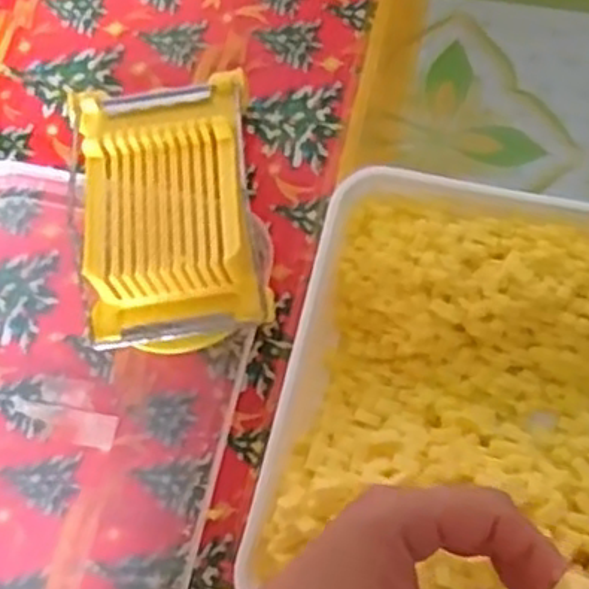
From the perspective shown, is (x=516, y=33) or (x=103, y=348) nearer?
(x=103, y=348)

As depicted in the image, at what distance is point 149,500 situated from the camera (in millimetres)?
594

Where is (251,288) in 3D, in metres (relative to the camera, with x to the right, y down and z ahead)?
(-0.028, -0.003, 0.611)

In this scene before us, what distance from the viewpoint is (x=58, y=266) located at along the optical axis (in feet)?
2.15

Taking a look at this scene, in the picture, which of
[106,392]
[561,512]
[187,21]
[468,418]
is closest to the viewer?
[561,512]

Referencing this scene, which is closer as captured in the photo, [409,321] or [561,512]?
[561,512]

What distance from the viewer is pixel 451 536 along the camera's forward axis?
1.021 feet

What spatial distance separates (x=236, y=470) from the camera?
59.6 cm

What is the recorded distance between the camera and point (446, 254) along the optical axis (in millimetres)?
565

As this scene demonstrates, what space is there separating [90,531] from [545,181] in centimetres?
39.1

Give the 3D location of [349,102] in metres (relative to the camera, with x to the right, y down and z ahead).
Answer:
(0.042, -0.142, 0.672)

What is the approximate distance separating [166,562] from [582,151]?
1.325 ft

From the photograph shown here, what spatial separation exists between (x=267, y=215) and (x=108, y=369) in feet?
0.51

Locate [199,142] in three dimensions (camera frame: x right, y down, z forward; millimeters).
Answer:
(-64, -104, 632)

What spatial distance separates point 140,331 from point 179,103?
0.557ft

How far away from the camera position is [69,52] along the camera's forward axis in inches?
28.09

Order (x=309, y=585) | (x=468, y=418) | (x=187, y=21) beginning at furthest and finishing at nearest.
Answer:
(x=187, y=21)
(x=468, y=418)
(x=309, y=585)

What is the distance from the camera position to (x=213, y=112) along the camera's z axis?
64.1 cm

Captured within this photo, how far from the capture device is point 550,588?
1.024 ft

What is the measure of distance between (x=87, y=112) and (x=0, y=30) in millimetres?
129

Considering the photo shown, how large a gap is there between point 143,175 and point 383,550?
38.6 centimetres

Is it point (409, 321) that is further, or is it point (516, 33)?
point (516, 33)

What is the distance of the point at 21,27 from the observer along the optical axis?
725 millimetres
